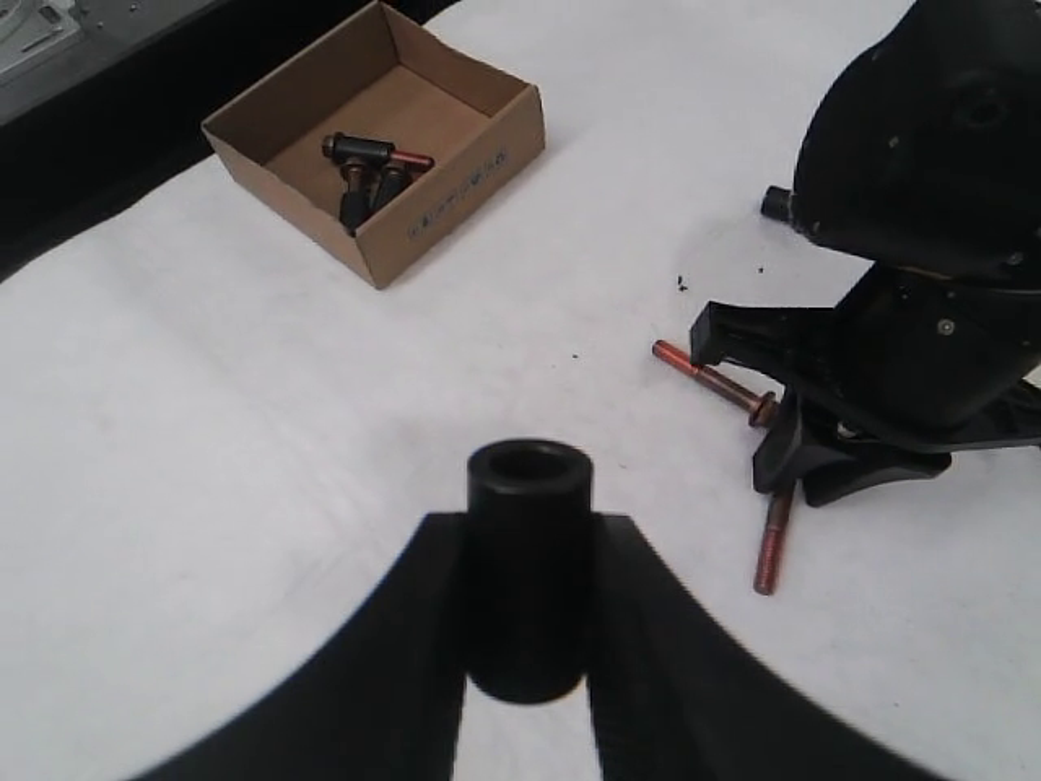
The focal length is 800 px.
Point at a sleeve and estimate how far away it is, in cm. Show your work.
Position in the image: (531, 602)
Opposite edges: (527, 440), (527, 703)
Span in the image = 703 − 440 = 263 px
True span ≈ 3.6 cm
Distance from the camera = focal length × true span / span in the image = 800 × 3.6 / 263 = 11.0 cm
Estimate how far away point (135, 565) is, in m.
0.401
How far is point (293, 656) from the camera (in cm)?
36.9
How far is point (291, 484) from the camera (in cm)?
41.6
